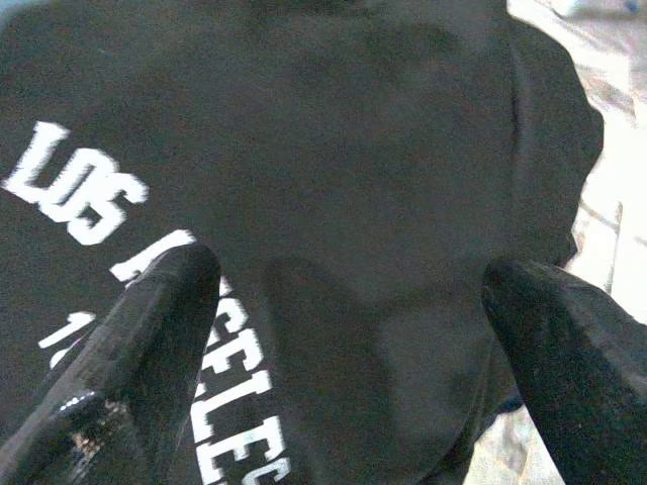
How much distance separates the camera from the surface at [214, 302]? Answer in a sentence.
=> The camera sees the surface at [214, 302] at a depth of 103 mm.
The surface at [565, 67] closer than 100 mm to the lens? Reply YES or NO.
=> NO
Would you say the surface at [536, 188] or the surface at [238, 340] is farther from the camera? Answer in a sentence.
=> Comparing the surface at [238, 340] and the surface at [536, 188], the more distant object is the surface at [536, 188].
